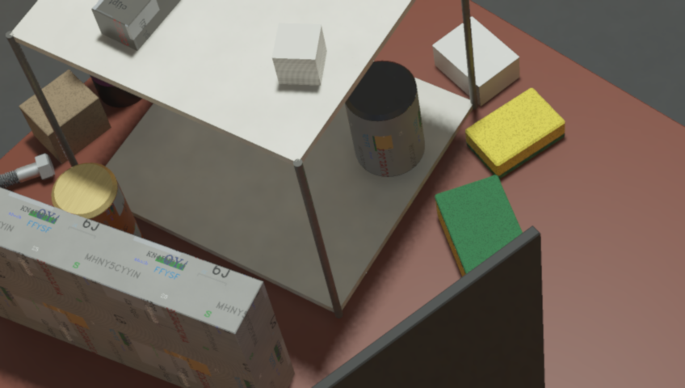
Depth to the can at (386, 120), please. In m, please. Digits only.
1.49
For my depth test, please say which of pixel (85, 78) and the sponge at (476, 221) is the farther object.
pixel (85, 78)
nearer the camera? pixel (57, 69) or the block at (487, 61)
block at (487, 61)
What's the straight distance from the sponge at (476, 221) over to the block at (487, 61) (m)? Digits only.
0.20
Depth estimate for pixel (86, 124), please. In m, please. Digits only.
1.64
